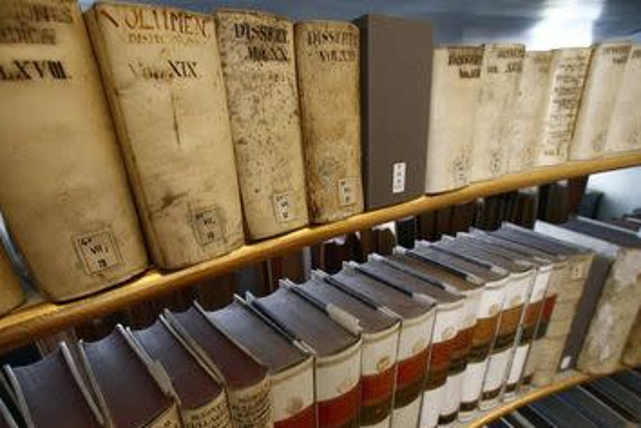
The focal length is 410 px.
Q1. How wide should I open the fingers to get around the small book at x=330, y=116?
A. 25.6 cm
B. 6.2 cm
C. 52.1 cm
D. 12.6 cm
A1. B. 6.2 cm

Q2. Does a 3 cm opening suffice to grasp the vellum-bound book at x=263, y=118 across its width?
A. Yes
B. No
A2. B. No

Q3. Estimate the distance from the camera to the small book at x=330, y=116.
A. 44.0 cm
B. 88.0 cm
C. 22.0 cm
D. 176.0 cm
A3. A. 44.0 cm

